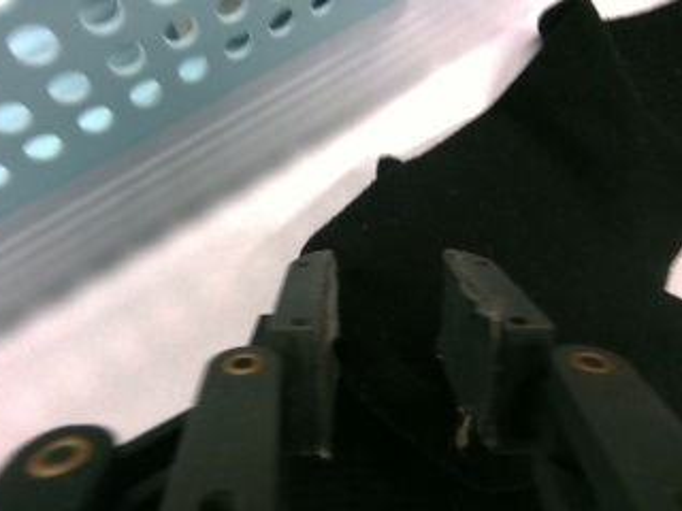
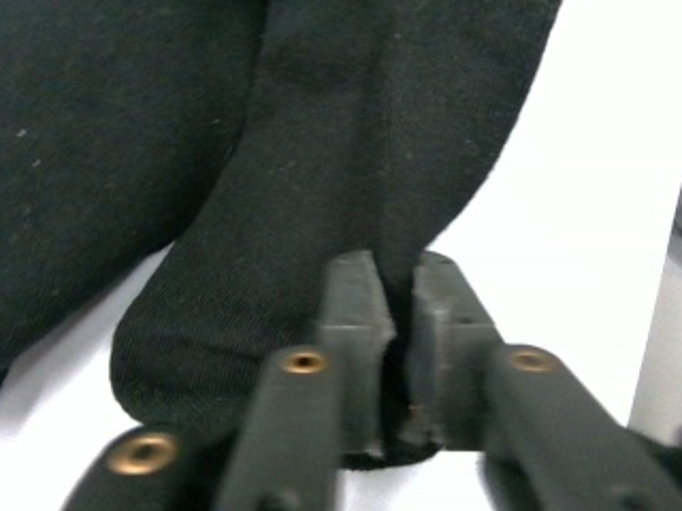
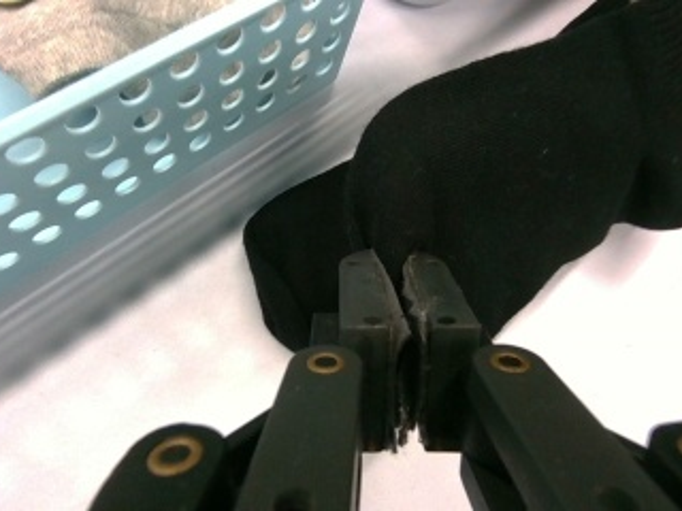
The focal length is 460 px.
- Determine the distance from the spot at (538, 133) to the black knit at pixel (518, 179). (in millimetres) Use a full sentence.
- Going straight from the spot at (538, 133) to the black knit at pixel (518, 179) covers 15mm.
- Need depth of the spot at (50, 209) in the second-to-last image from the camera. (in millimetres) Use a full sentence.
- The estimated depth of the spot at (50, 209) in the second-to-last image from the camera is 101mm.
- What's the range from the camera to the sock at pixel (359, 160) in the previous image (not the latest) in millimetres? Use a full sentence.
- The estimated depth of the sock at pixel (359, 160) in the previous image (not the latest) from the camera is 108mm.
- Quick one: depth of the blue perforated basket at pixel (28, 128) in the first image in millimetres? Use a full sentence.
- Along the camera's viewing axis, the blue perforated basket at pixel (28, 128) in the first image is 114mm out.
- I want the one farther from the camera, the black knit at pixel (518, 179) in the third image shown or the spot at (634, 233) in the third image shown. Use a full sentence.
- Of the two, the black knit at pixel (518, 179) in the third image shown and the spot at (634, 233) in the third image shown, the farther is the spot at (634, 233) in the third image shown.
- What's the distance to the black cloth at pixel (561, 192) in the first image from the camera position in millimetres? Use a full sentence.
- The black cloth at pixel (561, 192) in the first image appears at a camera distance of 148mm.
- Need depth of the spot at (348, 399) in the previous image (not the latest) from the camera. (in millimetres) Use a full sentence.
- The picture puts the spot at (348, 399) in the previous image (not the latest) at a depth of 72mm.
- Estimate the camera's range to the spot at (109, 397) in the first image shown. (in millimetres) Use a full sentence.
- The spot at (109, 397) in the first image shown is at a depth of 130mm.
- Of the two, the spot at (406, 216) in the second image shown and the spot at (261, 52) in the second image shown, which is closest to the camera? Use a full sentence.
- Of the spot at (406, 216) in the second image shown and the spot at (261, 52) in the second image shown, the lower depth value goes to the spot at (406, 216) in the second image shown.
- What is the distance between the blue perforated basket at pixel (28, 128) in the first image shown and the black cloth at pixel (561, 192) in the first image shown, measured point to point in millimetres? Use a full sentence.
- The distance of the blue perforated basket at pixel (28, 128) in the first image shown from the black cloth at pixel (561, 192) in the first image shown is about 152mm.
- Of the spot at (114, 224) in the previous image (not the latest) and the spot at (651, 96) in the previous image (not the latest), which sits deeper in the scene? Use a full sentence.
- As for the spot at (114, 224) in the previous image (not the latest) and the spot at (651, 96) in the previous image (not the latest), the farther away is the spot at (651, 96) in the previous image (not the latest).
